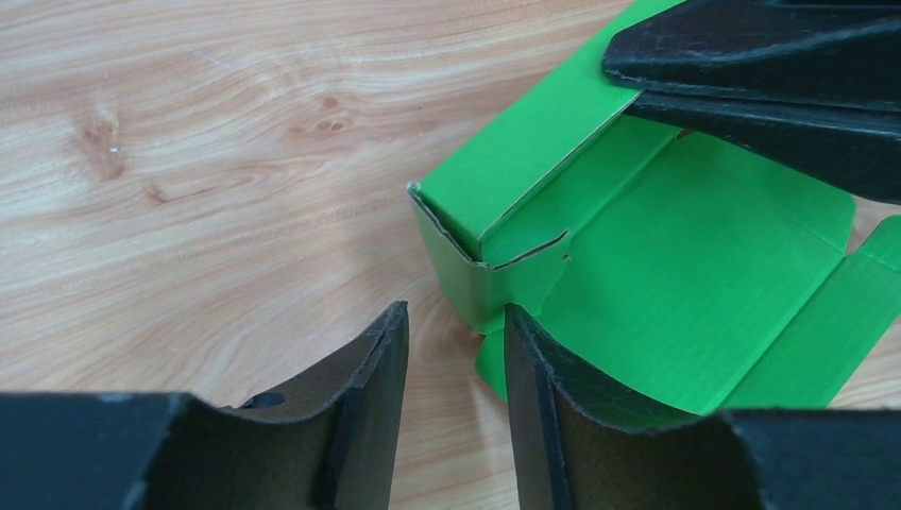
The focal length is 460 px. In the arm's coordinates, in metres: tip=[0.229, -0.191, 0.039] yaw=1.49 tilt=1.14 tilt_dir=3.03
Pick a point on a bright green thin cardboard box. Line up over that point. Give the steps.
Bright green thin cardboard box: at (664, 243)
Going straight down, the gripper lands at: (449, 323)
Gap right in the image ≈ 0.085 m
Gap up in the image ≈ 0.031 m
Image right, in the arm's axes = (cos(yaw), sin(yaw)) = (cos(1.49), sin(1.49)) = (0.081, 0.997)
Image up, in the arm's axes = (-sin(yaw), cos(yaw)) = (-0.997, 0.081)
Move = gap right × image right + gap up × image up = 0.085 × (0.081, 0.997) + 0.031 × (-0.997, 0.081) = (-0.024, 0.087) m
Target = tip + move = (0.229, -0.191) + (-0.024, 0.087) = (0.205, -0.104) m
Length of the move = √((-0.024)² + 0.087²) = 0.090 m
Lined up already (within 0.02 m)? 0.090 ≥ 0.02, so no
